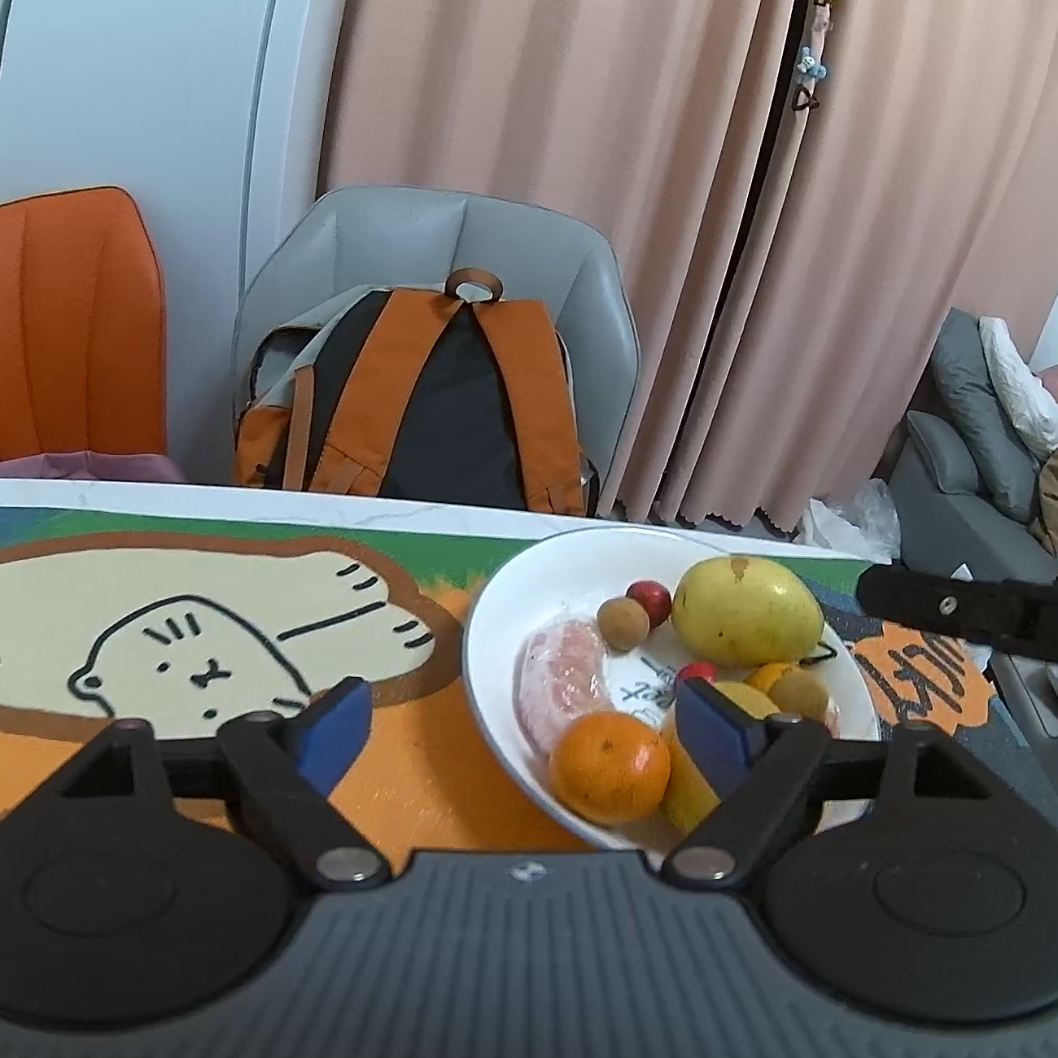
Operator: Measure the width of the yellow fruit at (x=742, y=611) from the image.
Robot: 54 mm
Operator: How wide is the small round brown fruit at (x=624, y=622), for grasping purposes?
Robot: 25 mm
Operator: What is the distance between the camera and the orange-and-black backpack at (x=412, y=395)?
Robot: 568 mm
